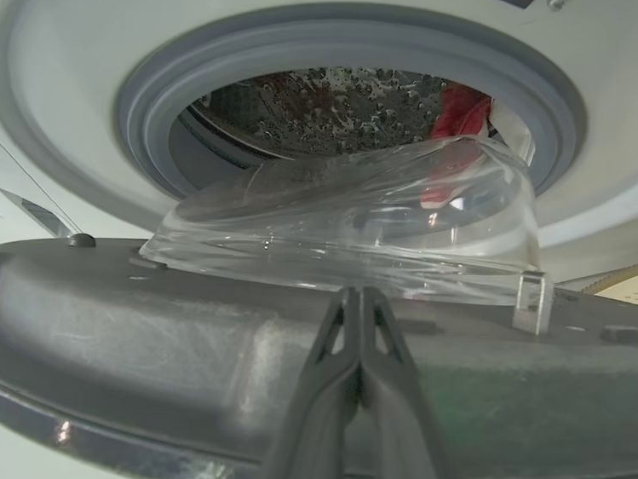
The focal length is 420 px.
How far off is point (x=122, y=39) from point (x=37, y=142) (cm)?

Approx. 11.0 centimeters

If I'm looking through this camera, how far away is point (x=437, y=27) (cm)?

Approx. 17.5 centimeters

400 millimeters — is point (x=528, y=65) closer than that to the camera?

Yes

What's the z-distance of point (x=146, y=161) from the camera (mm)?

Approx. 266 millimeters

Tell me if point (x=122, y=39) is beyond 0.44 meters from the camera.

No

